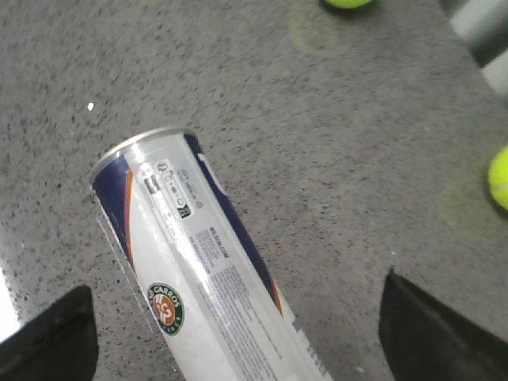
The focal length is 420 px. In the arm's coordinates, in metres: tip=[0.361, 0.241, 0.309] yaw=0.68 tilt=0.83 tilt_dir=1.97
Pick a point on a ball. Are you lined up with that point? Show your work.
Ball: at (497, 176)
Spot straight below the gripper: (160, 358)
Gap right in the image: about 0.258 m
Gap up in the image: about 0.138 m
Image right, in the arm's axes = (cos(yaw), sin(yaw)) = (cos(0.68), sin(0.68)) = (0.778, 0.629)
Image up, in the arm's axes = (-sin(yaw), cos(yaw)) = (-0.629, 0.778)
Move = gap right * image right + gap up * image up = 0.258 * (0.778, 0.629) + 0.138 * (-0.629, 0.778) = (0.114, 0.270) m
Target = tip + move = (0.361, 0.241) + (0.114, 0.270) = (0.475, 0.511) m
Distance to move = sqrt(0.114^2 + 0.270^2) = 0.293 m
Lined up (within 0.02 m)? 0.293 >= 0.02, so no
